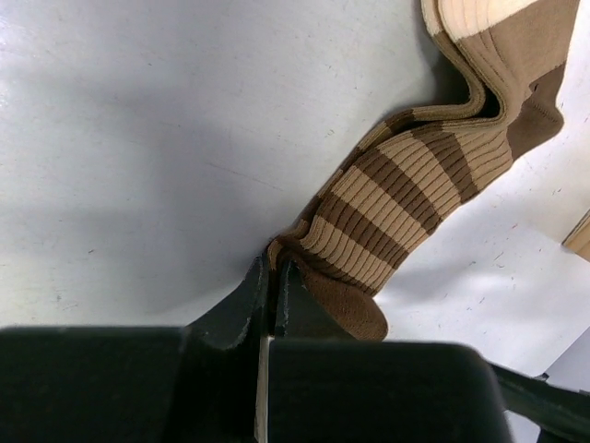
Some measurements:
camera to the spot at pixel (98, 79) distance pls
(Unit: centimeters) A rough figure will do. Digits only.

9

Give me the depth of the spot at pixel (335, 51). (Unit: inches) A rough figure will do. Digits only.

4

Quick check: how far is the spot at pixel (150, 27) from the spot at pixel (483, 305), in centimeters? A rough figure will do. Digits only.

31

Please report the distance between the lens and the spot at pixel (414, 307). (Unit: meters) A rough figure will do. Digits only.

0.25

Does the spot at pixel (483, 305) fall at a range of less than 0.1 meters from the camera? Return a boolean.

False

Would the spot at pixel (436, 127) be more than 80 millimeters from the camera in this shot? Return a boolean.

True

